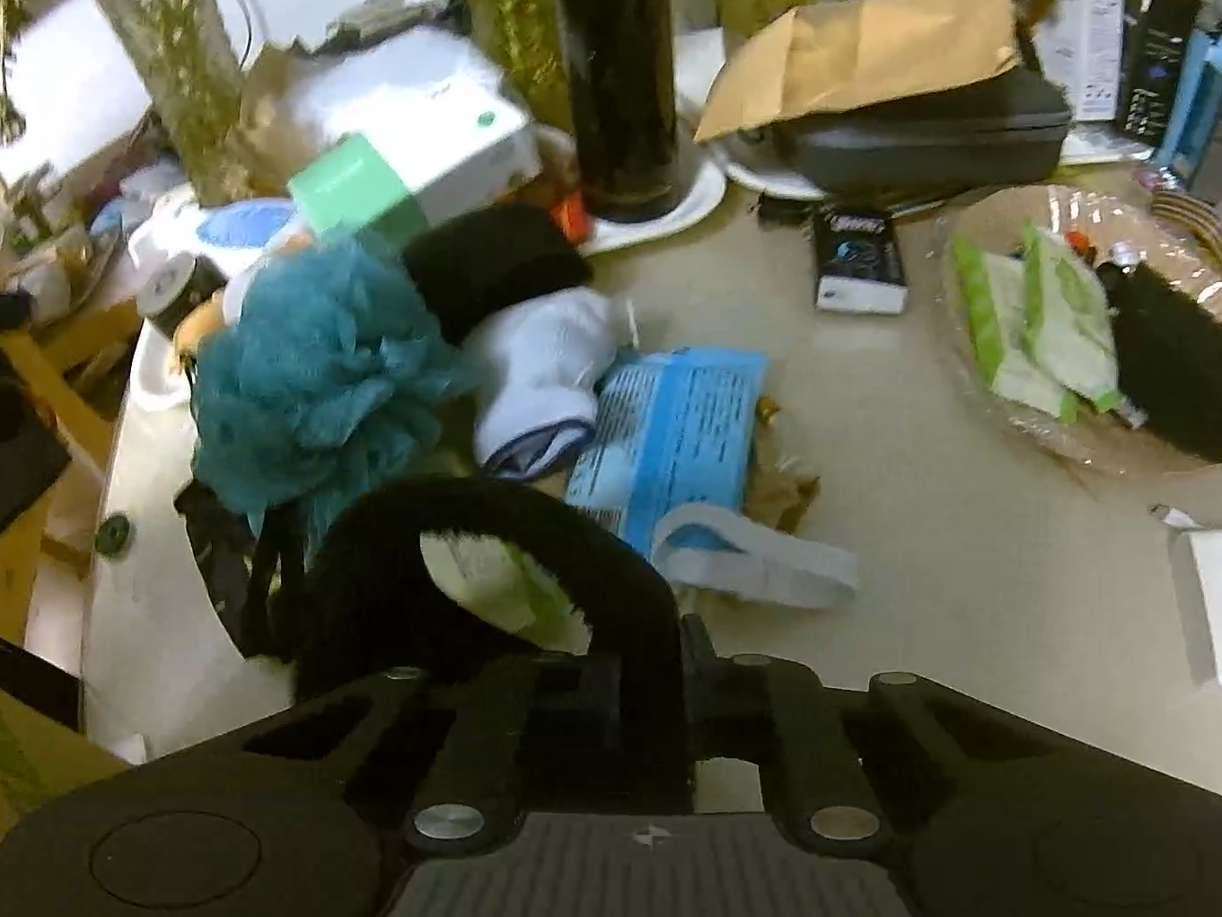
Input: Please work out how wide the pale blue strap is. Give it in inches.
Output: 1.1 inches
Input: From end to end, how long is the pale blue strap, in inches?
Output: 3.1 inches
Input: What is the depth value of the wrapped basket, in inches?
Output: 10.5 inches
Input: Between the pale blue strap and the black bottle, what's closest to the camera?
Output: the pale blue strap
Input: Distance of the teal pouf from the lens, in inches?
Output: 8.4 inches
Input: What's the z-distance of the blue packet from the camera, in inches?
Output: 11.0 inches
